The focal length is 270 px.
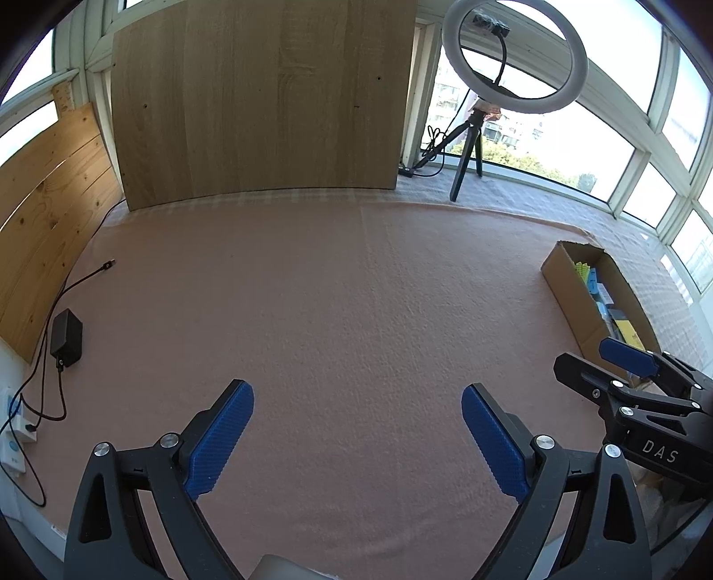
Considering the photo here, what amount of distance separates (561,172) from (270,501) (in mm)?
1030

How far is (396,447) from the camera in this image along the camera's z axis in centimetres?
22.1

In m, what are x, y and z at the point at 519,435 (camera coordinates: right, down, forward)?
(0.051, 0.041, 0.069)

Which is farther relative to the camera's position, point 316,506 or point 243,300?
point 243,300

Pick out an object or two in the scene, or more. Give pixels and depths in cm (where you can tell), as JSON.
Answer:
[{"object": "black power adapter", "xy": [67, 337]}, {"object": "large light wooden board", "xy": [259, 98], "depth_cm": 33.0}, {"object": "ring light", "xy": [513, 54]}]

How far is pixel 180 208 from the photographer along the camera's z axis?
16.01 inches

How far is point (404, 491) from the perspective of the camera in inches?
7.69

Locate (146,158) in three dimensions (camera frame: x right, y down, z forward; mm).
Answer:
(-396, -273, 343)

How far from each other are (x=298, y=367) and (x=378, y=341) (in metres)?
0.087

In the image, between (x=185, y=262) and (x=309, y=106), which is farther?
(x=309, y=106)

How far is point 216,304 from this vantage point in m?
0.292

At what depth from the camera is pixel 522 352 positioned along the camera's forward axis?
0.952 ft

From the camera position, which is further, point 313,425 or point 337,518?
point 313,425

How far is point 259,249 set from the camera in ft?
1.158

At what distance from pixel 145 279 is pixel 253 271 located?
171 mm

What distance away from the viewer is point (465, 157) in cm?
44.4

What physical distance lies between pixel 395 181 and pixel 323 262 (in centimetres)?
24.0

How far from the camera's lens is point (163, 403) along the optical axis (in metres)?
0.213
